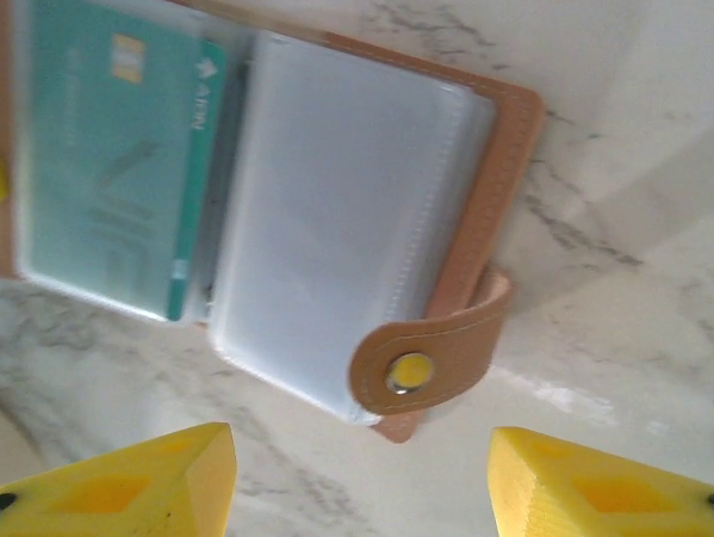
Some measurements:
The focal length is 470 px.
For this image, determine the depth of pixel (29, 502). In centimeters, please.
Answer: 6.2 centimeters
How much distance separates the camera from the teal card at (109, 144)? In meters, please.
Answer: 0.134 meters
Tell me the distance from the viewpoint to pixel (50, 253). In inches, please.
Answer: 6.0 inches
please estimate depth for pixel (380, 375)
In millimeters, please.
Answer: 96 millimeters
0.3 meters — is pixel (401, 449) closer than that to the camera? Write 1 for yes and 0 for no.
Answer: 1
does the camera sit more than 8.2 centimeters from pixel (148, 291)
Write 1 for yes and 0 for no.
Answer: 1
